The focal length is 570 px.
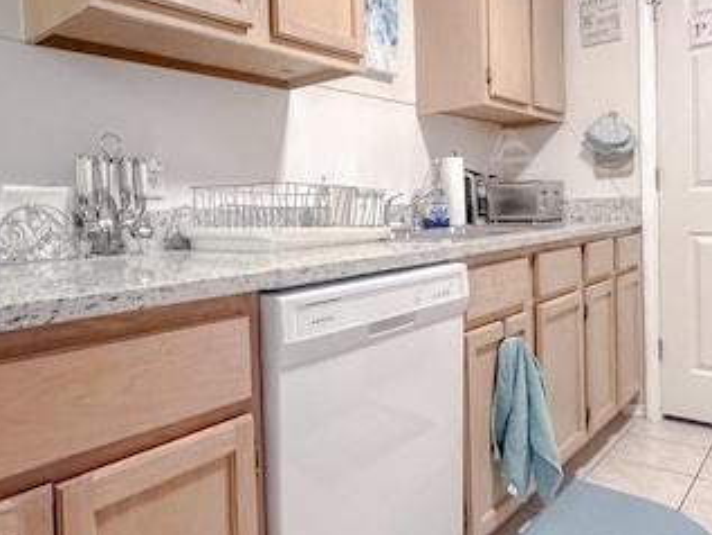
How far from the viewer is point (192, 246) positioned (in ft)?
4.76

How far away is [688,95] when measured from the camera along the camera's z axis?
253 centimetres

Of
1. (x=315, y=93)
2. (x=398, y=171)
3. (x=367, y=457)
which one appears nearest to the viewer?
(x=367, y=457)

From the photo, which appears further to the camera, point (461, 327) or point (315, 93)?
point (315, 93)

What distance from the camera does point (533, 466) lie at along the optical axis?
165cm

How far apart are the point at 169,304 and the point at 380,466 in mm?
574

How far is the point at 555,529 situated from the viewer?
1.84 metres

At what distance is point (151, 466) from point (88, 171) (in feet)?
2.56

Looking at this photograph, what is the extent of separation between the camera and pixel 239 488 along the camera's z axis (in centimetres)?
91

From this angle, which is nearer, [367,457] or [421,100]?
[367,457]

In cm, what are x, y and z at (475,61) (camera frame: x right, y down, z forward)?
(45, -82, 227)

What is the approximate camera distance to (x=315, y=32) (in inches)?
58.3

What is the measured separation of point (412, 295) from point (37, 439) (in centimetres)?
73

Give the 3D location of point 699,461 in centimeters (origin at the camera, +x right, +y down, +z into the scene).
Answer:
(125, 71, 233)

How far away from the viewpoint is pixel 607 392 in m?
2.38

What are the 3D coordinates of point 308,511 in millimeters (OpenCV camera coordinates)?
(-89, 407, 1004)

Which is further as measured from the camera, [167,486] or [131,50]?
[131,50]

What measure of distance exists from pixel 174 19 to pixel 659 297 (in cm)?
239

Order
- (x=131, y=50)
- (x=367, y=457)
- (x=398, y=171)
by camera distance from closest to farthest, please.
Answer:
(x=367, y=457)
(x=131, y=50)
(x=398, y=171)

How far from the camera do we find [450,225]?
2.30m

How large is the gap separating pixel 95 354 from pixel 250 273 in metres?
0.27

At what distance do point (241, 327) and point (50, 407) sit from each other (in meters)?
0.30

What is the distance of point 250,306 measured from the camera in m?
0.93
